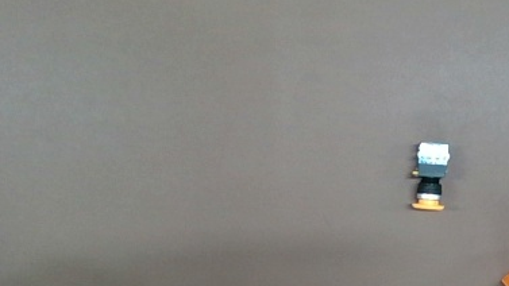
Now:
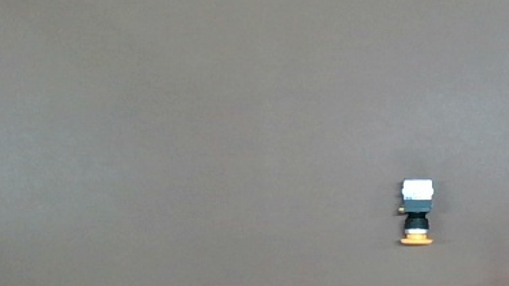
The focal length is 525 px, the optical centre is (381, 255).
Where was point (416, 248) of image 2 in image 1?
[427, 214]
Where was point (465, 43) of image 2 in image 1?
[495, 1]
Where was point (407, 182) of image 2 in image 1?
[423, 145]
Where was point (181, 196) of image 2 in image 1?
[188, 142]
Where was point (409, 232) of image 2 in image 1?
[422, 197]
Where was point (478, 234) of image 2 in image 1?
[491, 203]
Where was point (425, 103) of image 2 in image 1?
[449, 62]
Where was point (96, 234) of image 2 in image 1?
[99, 176]
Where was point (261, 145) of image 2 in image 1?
[274, 94]
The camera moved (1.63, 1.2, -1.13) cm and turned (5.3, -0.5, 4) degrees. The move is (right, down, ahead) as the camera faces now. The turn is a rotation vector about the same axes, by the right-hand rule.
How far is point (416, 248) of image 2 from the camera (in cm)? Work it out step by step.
In image 1: (427, 214)
Lens distortion: small
Corrected for the turn = (427, 214) rotated by (-5.3, 0.5, -4) degrees = (430, 259)
Shift in x = 430 − 416 = 14 px
Pixels from centre = 430 − 381 = 49 px
Depth = (focal length × move right − pixels from centre × move ahead) ÷ shift = (525 × 1.63 − 49 × (-1.13)) ÷ 14 = (855.75 − (-55.37)) ÷ 14 = 911.12 ÷ 14 = 65.1 cm
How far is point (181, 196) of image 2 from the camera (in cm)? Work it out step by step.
In image 1: (188, 142)
Lens distortion: small
Corrected for the turn = (188, 142) rotated by (-5.3, 0.5, -4) degrees = (190, 205)
Shift in x = 190 − 181 = 9 px, too small to triangulate
Depth by eye ≈ 63.8 cm
